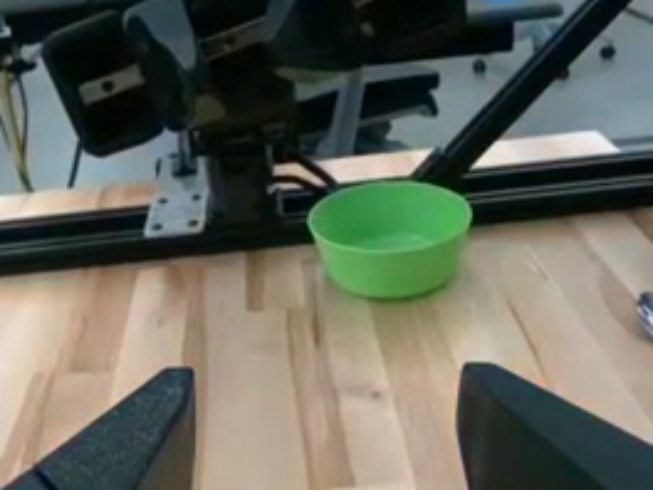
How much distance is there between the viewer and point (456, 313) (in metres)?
0.559

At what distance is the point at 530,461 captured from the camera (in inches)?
3.34

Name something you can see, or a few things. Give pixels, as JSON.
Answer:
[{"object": "bowl", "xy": [389, 236]}]

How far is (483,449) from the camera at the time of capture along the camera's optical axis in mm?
98

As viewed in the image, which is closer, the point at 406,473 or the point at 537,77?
the point at 406,473

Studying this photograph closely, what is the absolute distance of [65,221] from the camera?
0.701 metres

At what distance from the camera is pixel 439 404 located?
473mm

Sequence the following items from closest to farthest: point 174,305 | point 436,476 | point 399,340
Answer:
point 436,476 < point 399,340 < point 174,305

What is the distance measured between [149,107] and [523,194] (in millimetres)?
390

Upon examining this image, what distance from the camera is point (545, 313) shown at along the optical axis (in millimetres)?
552

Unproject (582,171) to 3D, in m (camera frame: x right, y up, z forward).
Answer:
(0.219, 0.063, 0.717)

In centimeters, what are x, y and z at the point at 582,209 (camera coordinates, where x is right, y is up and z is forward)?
(20.8, 2.9, 68.1)

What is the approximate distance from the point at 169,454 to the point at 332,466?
0.363 metres

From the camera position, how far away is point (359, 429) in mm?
459

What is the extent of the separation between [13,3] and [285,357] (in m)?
0.782

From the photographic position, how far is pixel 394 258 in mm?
557

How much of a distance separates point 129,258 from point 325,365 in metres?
0.230

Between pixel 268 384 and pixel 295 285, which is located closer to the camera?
pixel 268 384
